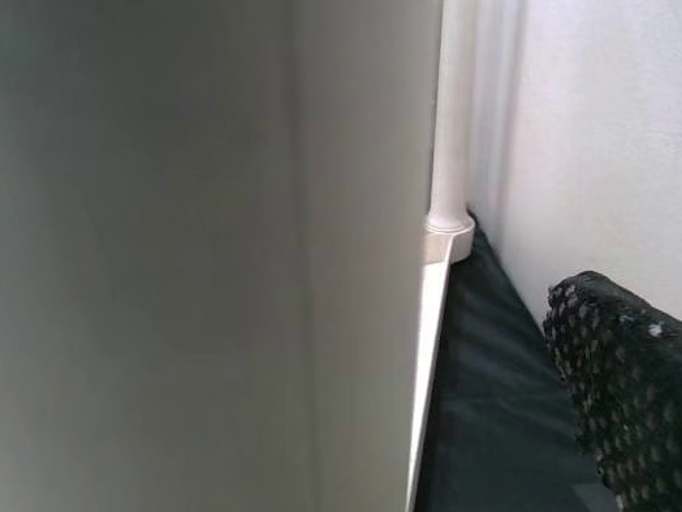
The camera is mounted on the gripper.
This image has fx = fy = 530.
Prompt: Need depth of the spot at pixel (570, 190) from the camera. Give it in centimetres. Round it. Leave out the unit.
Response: 42

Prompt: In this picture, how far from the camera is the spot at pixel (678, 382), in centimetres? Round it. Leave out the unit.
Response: 7

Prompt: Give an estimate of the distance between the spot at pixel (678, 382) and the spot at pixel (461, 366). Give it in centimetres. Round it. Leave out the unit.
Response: 38

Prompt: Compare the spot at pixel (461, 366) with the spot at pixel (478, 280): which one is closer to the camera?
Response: spot at pixel (461, 366)

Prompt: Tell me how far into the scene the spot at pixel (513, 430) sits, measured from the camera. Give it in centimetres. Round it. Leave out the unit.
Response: 37

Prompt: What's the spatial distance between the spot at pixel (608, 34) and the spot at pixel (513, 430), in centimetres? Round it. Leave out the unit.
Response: 28

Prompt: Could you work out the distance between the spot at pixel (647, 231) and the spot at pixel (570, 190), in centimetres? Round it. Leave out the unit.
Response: 10

